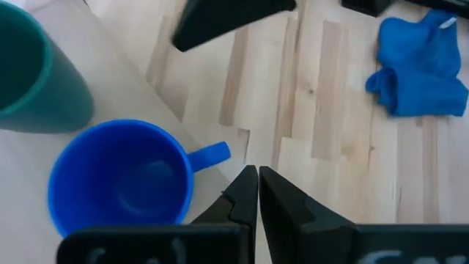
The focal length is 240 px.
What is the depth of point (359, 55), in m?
0.366
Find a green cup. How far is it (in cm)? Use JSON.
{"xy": [46, 99], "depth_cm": 15.7}
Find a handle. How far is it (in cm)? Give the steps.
Location: (214, 154)
Edges: (206, 146), (213, 165)
Size in the image = sqrt((213 - 206)**2 + (165 - 146)**2) = 20 px
Physical size ~ 1.5 cm
Distance from the camera = focal length * physical size / size in the image = 240 * 1.5 / 20 = 18.0 cm
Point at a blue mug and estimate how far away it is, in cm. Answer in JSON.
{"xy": [121, 182], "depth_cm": 22.8}
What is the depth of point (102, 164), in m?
0.190
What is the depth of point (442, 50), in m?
0.371
